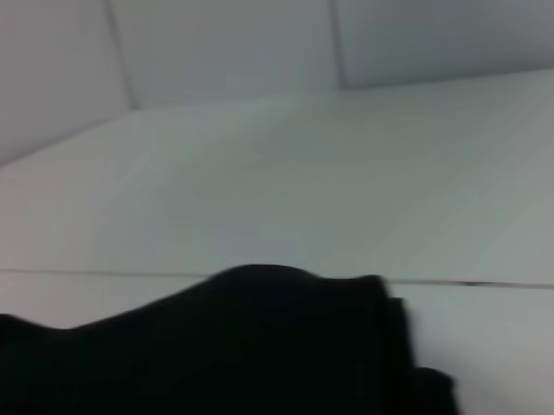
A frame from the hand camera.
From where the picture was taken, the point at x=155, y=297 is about 451 mm away.
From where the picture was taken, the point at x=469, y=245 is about 428 mm away.
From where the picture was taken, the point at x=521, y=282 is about 370 mm away.
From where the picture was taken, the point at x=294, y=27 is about 974 mm away.
